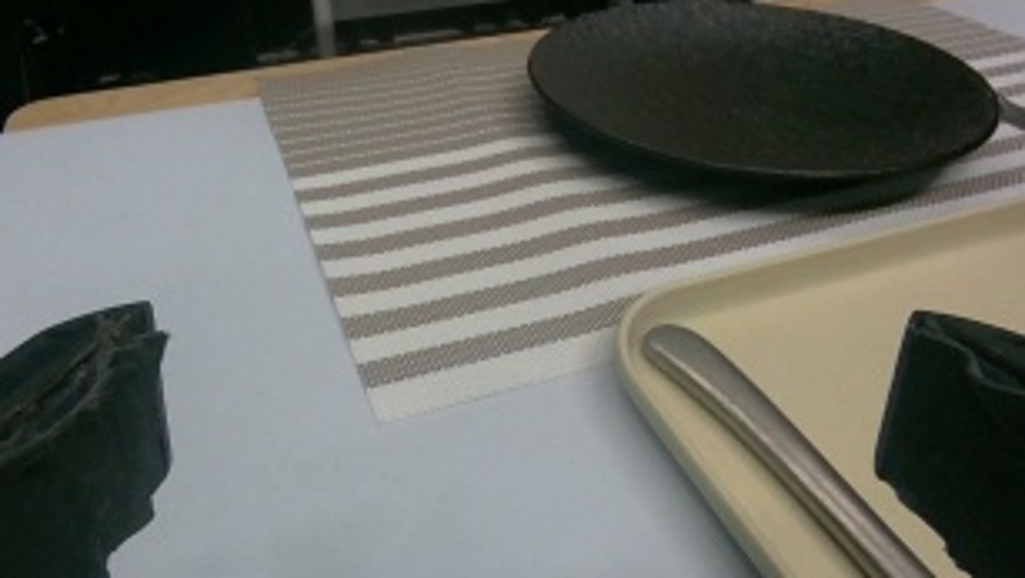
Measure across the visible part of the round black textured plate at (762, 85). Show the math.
Real size ≈ 20.1 cm
Opposite edges: (528, 61), (995, 122)
Apparent size = √((995 − 528)² + (122 − 61)²) = 471 px
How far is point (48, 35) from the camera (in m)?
1.508
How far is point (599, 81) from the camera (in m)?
0.360
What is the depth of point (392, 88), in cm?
39.3
